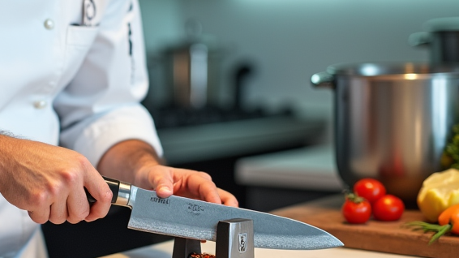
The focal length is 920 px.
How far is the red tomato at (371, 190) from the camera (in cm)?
163.7
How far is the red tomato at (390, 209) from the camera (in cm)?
160.3
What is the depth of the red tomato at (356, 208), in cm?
158.0
